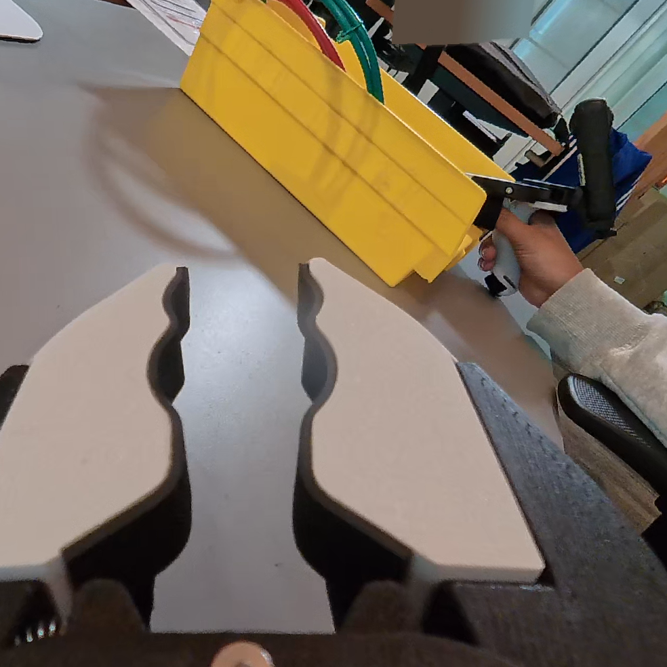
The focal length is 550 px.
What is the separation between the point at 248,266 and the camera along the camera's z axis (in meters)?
0.328

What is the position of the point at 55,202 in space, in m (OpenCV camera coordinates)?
(-0.139, -0.065, 0.248)

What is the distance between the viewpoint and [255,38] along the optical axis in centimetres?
42.1

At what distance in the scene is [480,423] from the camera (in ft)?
0.285

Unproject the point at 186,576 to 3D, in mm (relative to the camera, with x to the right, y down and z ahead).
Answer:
(-48, 76, 170)

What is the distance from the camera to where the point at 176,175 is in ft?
1.145

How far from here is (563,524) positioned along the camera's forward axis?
2.91 inches

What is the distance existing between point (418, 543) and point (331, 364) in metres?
0.034

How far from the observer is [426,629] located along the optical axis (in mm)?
71

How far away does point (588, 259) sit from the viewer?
171.71 inches

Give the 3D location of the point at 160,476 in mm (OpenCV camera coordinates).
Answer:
(-24, 19, 72)

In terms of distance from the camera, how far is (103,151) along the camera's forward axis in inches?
12.25

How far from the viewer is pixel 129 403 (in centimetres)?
8.2
